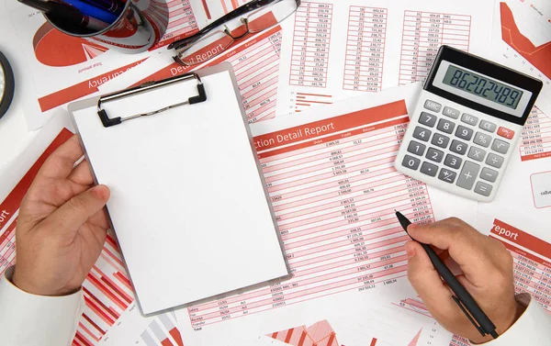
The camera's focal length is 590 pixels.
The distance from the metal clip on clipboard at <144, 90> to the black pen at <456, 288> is 328 mm.
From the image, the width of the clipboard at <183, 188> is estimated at 150 mm.
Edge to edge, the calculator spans 101 mm.
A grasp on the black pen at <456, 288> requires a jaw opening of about 12 mm.
